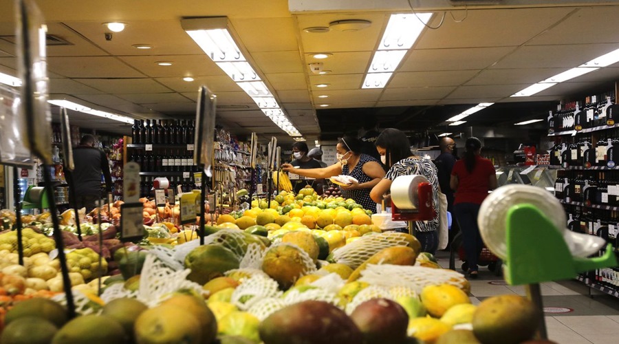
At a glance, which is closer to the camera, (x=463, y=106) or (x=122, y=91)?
(x=122, y=91)

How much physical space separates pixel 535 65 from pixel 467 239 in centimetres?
218

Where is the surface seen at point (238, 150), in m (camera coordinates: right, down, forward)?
(-1.66, -0.50, 12.76)

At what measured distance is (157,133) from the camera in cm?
966

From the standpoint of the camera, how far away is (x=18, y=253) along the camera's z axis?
2.17 m

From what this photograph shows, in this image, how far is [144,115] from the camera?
430 inches

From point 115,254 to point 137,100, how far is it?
7188 mm

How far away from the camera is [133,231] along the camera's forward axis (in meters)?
1.52

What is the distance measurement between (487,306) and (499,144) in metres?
16.1

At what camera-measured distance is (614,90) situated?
22.8 ft

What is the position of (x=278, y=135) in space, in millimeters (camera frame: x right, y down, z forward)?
(-969, -1139, 16984)

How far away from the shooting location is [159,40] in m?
4.99

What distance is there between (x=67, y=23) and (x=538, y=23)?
3.75 meters

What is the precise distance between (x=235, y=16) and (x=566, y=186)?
5.44 metres

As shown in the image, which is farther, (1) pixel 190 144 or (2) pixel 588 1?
(1) pixel 190 144

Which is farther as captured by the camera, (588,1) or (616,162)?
(616,162)

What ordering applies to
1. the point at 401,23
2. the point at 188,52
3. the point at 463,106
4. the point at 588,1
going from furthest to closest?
the point at 463,106 > the point at 188,52 > the point at 401,23 > the point at 588,1

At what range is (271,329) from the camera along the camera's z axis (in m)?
0.93

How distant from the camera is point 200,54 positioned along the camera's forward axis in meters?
5.58

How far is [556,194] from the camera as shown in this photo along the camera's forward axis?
791 centimetres

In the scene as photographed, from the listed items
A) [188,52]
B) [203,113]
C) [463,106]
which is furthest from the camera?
[463,106]

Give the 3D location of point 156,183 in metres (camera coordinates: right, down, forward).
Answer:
(-1.09, 0.08, 3.91)

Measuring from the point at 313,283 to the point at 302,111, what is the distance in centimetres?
966
